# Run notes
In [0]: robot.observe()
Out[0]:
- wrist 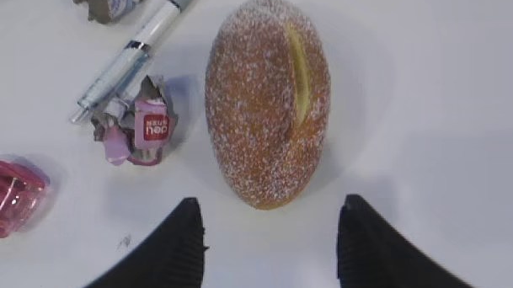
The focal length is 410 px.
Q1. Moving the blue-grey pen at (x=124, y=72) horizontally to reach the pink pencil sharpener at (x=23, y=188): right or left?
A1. left

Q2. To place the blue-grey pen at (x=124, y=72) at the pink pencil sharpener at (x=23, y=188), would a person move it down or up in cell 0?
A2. down

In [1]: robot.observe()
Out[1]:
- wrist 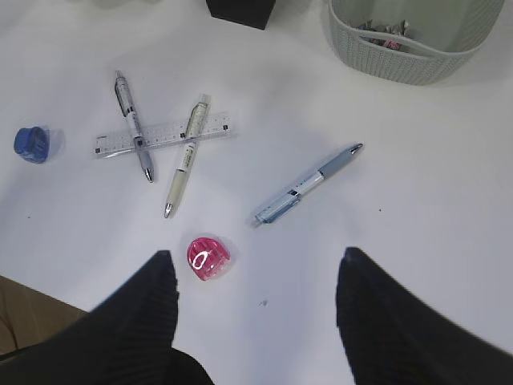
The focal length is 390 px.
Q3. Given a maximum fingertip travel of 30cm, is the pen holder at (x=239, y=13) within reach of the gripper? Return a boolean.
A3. false

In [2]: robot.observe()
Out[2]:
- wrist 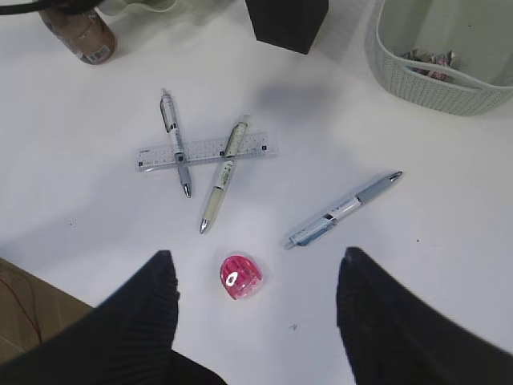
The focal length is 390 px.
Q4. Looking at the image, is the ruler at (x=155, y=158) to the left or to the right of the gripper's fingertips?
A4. left

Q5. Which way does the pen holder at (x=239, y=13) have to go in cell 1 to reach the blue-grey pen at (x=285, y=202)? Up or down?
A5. down

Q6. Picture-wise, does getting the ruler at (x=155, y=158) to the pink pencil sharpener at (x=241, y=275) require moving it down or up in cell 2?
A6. down

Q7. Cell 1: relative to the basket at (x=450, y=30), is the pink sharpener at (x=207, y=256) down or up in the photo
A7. down

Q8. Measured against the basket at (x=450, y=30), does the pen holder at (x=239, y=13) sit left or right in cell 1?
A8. left

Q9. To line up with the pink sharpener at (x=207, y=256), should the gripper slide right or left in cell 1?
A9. left

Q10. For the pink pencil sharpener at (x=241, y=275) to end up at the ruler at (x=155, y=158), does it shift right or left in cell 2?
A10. left

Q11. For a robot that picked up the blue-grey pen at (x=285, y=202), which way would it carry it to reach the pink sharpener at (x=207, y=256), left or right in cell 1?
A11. left

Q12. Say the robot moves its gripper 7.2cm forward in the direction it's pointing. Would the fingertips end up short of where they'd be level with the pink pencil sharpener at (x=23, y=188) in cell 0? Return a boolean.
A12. true

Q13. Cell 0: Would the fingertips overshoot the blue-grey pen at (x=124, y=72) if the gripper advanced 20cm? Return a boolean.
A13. true

